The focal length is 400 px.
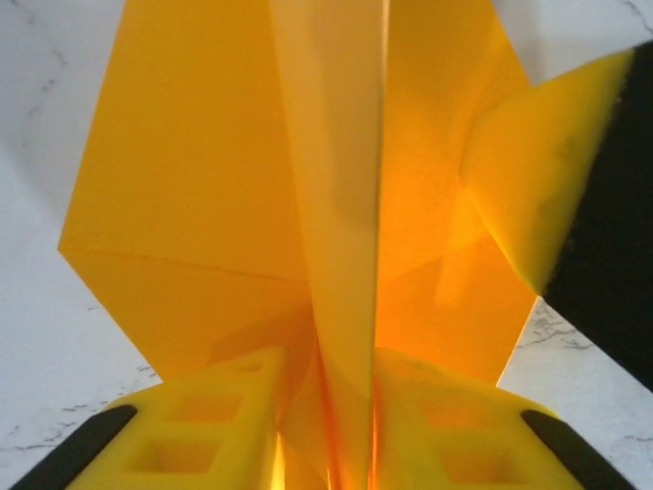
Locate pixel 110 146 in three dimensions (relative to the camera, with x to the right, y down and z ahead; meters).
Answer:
(-0.050, -0.022, 0.092)

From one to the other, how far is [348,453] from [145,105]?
3.72 inches

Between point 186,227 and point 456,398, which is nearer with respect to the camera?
point 456,398

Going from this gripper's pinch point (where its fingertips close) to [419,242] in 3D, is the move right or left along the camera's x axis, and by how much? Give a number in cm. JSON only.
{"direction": "right", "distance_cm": 2.2}

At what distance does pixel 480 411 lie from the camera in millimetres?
65

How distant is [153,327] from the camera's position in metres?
0.098

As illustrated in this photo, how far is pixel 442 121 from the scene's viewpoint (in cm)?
9.3

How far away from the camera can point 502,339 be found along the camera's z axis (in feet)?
0.336

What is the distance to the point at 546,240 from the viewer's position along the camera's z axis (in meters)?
0.060

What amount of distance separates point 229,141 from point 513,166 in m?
0.063

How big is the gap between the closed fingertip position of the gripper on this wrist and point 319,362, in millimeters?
11

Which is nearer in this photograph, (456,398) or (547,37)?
(456,398)

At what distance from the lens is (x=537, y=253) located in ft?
0.201

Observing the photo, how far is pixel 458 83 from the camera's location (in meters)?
0.092

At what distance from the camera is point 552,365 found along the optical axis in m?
0.106

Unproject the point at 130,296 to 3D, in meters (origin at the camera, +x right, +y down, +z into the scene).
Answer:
(-0.048, 0.013, 0.097)

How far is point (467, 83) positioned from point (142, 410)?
9.3 centimetres

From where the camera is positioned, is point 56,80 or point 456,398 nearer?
point 456,398

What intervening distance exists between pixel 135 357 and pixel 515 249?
0.299 feet

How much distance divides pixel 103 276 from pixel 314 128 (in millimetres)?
61

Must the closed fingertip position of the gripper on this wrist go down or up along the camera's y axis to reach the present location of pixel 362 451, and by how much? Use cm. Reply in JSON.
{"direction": "down", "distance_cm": 1.7}

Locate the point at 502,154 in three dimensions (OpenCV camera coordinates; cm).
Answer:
(3.3, -1.6, 7.3)

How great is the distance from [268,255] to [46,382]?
0.065m

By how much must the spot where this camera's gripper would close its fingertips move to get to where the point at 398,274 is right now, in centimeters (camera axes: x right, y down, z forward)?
(1.7, -2.2, 0.4)

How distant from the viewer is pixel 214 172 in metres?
0.096
